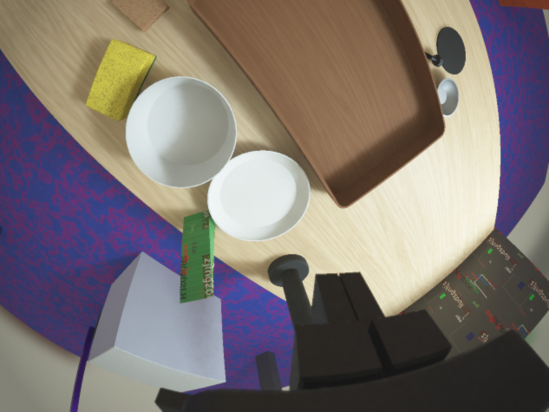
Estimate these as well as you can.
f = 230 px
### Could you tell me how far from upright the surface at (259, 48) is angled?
roughly 90 deg

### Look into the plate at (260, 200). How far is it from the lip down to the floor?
roughly 0.017 m

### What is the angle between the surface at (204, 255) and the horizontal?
roughly 79 deg

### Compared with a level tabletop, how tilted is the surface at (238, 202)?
roughly 0 deg

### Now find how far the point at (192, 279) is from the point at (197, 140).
roughly 0.195 m

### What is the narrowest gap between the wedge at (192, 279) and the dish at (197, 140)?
roughly 0.084 m

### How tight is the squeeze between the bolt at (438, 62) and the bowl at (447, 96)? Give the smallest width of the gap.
roughly 0.025 m

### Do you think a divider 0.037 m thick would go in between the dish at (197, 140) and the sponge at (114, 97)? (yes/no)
no

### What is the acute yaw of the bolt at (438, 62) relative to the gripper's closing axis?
roughly 4 deg

